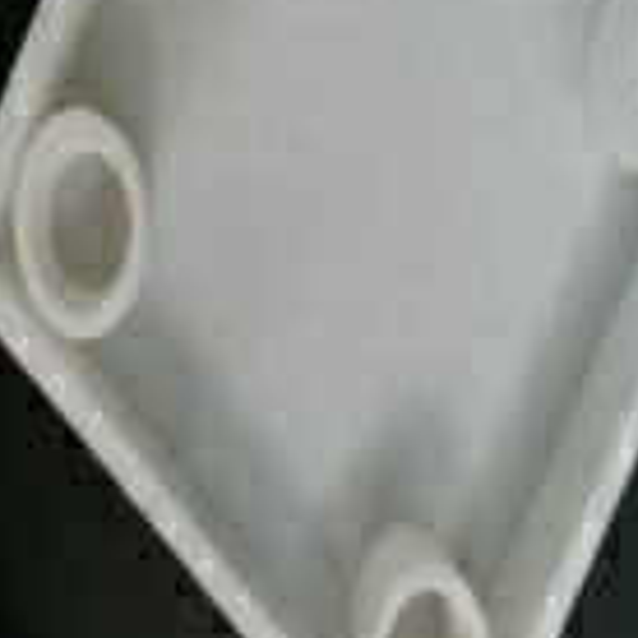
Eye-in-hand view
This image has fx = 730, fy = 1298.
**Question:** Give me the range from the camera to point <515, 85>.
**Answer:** Roughly 224 millimetres.

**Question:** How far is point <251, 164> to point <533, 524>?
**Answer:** Roughly 105 millimetres.

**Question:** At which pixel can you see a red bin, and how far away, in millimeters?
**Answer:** The camera can't see the red bin from here.

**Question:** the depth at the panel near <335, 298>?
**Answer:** Roughly 219 millimetres.

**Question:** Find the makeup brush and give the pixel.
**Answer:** I don't see a makeup brush.

